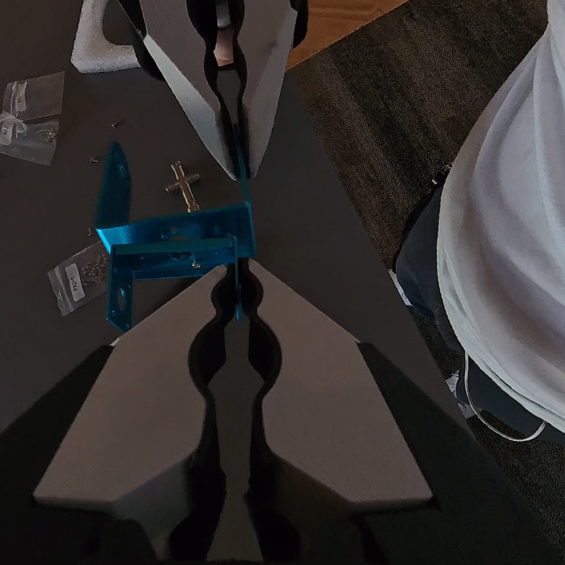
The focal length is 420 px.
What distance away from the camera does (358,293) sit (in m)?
0.267

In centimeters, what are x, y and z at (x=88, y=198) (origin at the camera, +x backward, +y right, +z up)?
(-32.7, -15.8, 6.7)

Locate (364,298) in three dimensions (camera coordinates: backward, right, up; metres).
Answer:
(-0.266, 0.049, -0.011)

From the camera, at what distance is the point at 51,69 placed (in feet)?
1.217

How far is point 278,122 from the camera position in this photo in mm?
310

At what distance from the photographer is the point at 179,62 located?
0.165 metres

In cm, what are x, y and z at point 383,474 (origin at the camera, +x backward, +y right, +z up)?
(-6.8, 1.6, -3.1)

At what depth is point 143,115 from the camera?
337 mm

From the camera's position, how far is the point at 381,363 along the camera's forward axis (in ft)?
0.302

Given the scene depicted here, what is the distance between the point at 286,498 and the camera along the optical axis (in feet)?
0.228

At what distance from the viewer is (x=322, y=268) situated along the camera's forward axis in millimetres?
276

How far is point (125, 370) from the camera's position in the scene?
8.6 centimetres
